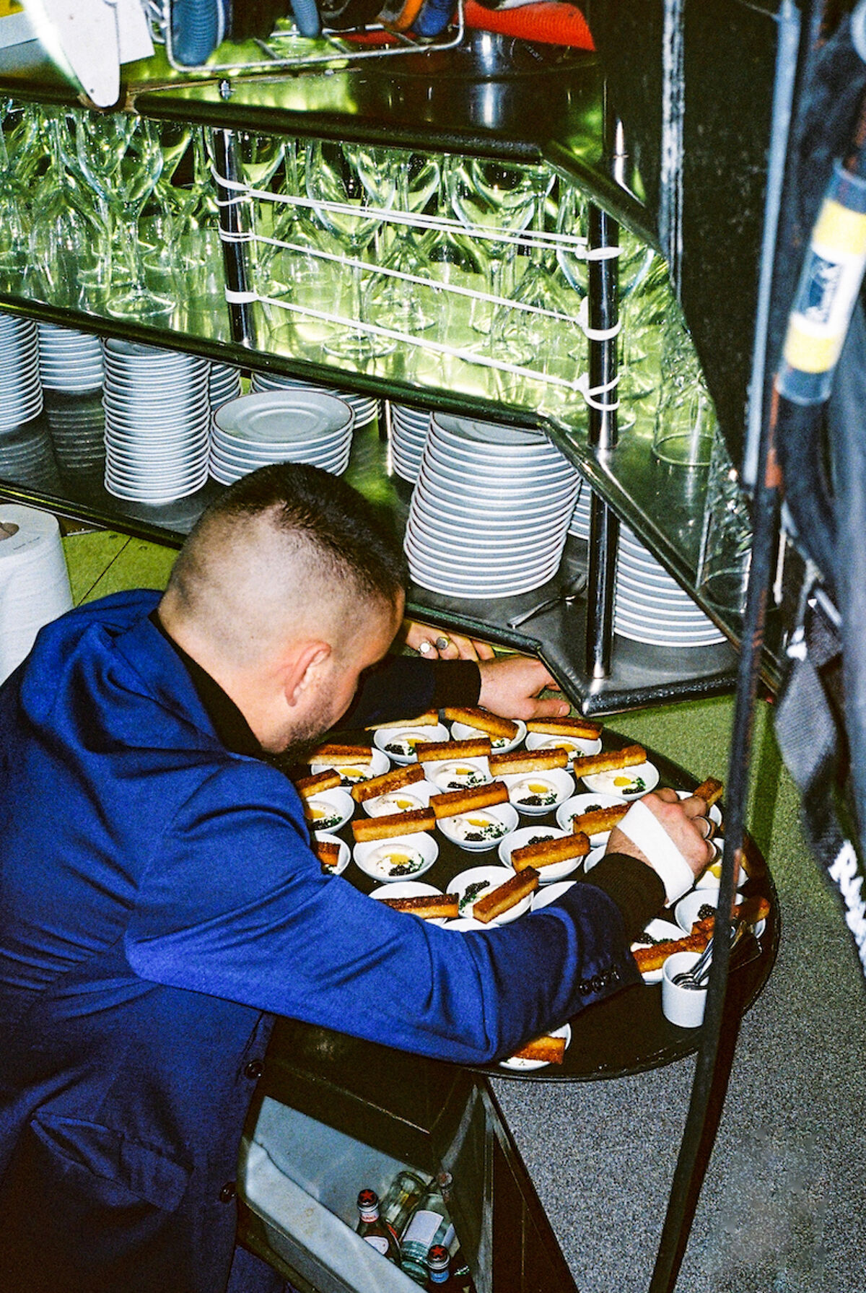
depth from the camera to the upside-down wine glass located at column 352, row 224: Approximately 1.9m.
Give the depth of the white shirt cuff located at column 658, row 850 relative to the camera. 1.7m.
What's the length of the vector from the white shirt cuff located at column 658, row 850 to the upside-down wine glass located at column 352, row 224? roughly 0.7m
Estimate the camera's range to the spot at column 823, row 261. Roughly 1.0m.
